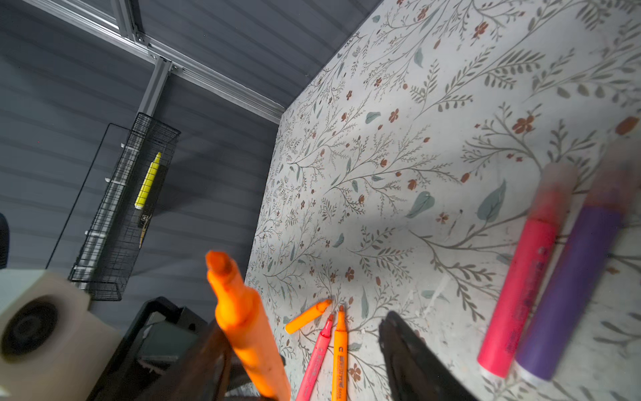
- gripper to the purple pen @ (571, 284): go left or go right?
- right
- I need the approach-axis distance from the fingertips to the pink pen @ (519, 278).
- 40 mm
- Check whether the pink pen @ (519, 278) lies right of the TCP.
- yes
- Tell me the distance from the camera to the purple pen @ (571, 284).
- 122 mm
